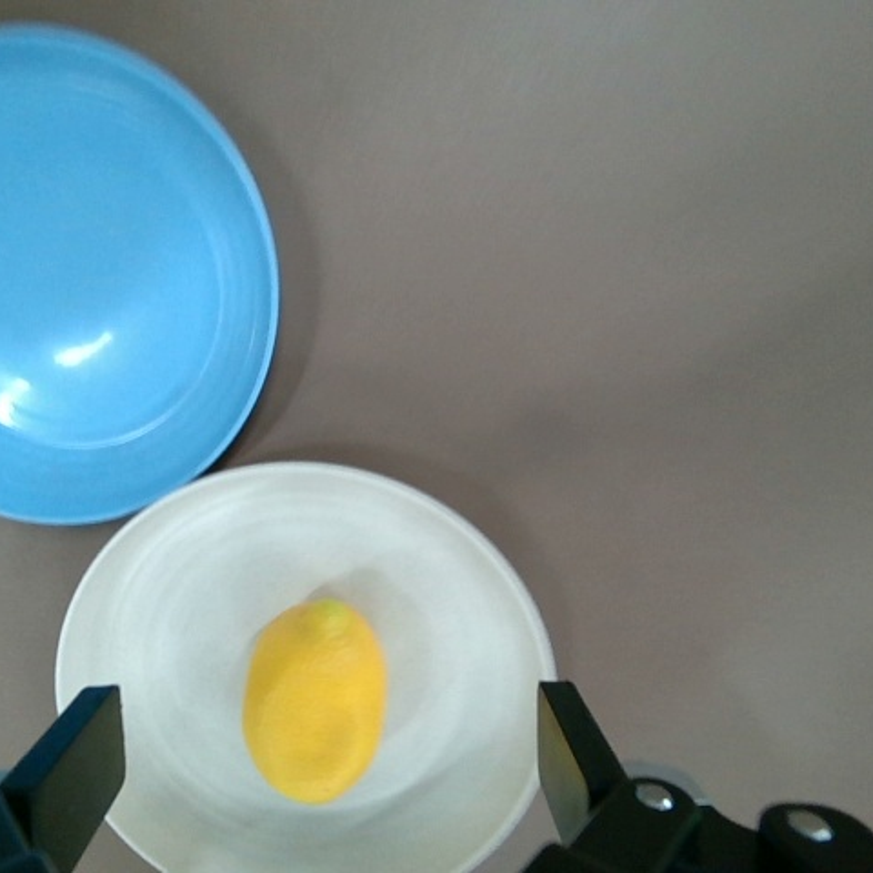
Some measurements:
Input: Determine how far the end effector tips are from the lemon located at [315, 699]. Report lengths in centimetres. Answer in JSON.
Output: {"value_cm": 12.3}
